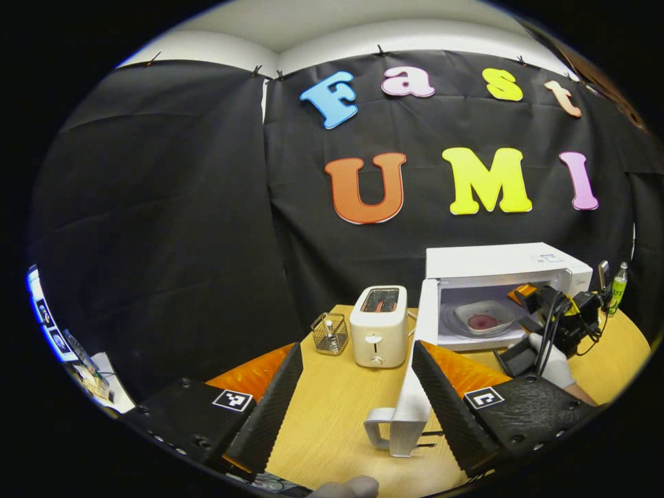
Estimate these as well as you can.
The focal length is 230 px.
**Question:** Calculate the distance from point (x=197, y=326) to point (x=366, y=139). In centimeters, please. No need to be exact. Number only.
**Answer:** 104

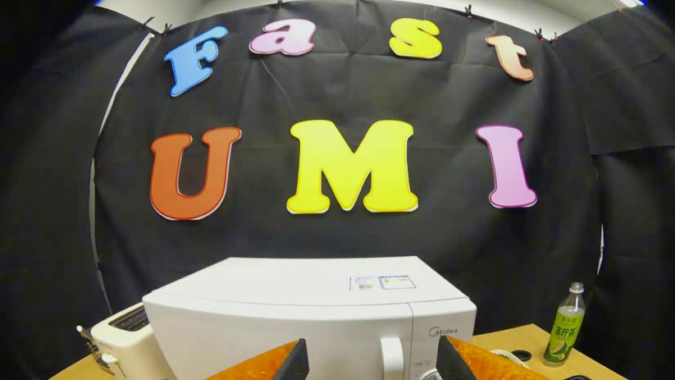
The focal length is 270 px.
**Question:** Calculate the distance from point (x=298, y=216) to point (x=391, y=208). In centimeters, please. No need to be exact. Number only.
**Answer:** 24

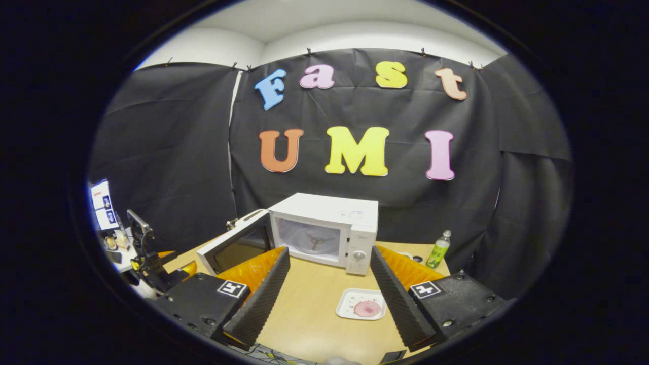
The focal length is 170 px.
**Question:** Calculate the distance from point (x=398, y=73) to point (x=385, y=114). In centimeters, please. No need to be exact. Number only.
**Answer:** 35

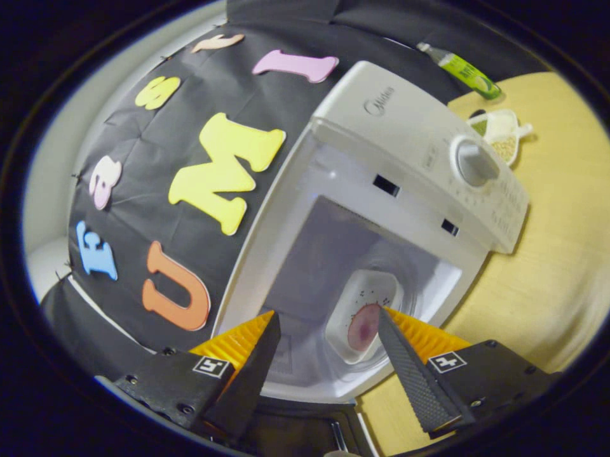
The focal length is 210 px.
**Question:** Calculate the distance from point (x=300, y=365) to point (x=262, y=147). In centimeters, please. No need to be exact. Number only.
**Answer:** 58

